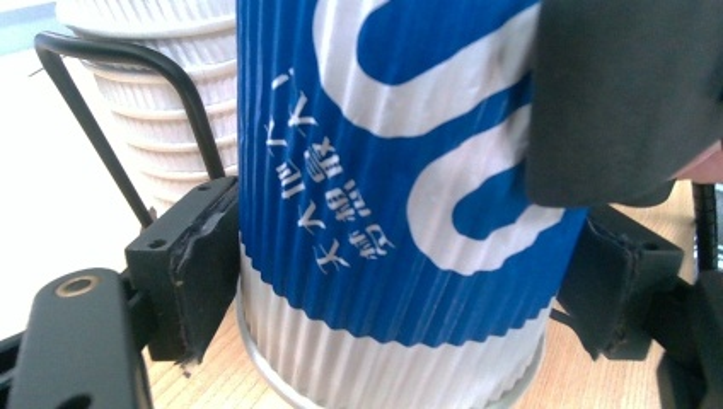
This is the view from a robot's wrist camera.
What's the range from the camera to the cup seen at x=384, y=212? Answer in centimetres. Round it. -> approx. 5 cm
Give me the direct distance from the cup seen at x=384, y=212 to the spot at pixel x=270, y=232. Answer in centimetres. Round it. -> approx. 2 cm
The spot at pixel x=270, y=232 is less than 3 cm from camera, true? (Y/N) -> N
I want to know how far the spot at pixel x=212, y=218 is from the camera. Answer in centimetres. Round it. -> approx. 8 cm
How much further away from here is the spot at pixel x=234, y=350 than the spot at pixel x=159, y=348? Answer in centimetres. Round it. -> approx. 11 cm
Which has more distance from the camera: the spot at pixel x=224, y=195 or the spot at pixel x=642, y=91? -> the spot at pixel x=224, y=195
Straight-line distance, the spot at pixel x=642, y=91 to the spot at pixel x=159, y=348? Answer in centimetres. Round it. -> approx. 8 cm
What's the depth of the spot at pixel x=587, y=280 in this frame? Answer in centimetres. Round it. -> approx. 8 cm
